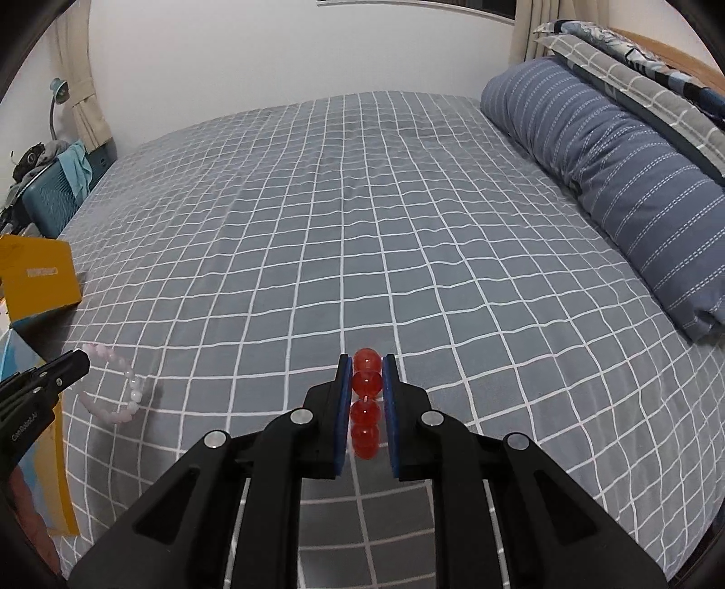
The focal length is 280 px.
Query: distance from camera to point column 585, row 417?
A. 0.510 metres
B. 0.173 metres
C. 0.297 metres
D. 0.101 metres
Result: B
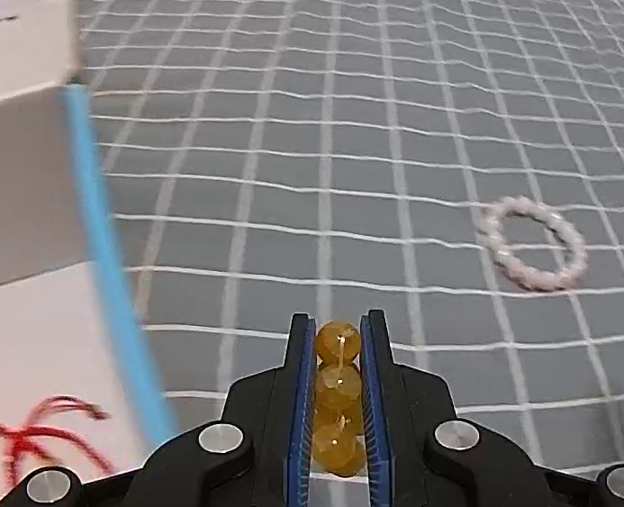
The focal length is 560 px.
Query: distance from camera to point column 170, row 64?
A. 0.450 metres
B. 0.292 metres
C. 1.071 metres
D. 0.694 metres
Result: A
